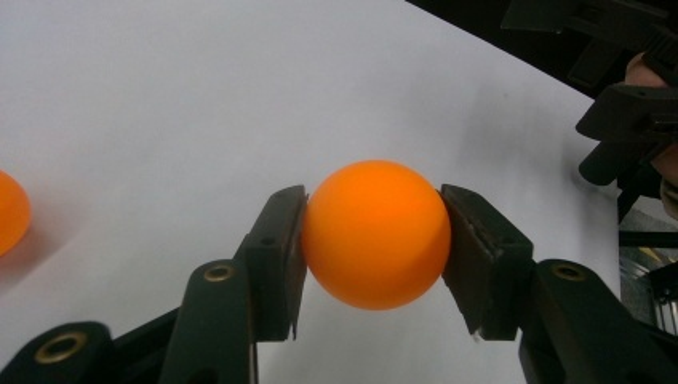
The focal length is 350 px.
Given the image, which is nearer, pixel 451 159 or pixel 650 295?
pixel 451 159

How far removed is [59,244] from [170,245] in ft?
0.143

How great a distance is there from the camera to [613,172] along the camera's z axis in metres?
0.247

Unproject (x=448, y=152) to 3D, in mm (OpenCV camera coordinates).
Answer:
(79, -28, 251)

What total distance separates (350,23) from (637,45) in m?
0.217

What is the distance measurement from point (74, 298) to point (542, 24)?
280 millimetres

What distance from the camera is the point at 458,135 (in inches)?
10.48

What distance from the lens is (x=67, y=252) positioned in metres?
0.146

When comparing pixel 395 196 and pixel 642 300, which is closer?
pixel 395 196

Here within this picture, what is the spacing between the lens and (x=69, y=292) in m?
0.138

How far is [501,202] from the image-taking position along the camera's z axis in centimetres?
23.6

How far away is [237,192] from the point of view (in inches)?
7.30

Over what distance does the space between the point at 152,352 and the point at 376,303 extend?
44mm

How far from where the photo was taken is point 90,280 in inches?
5.61

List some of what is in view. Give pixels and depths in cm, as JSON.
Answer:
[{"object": "orange ball", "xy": [376, 234], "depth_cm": 6.9}]

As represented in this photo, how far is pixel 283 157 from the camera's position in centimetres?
20.8

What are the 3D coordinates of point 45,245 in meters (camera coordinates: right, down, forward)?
(-0.124, 0.023, 0.146)

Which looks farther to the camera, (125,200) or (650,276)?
(650,276)
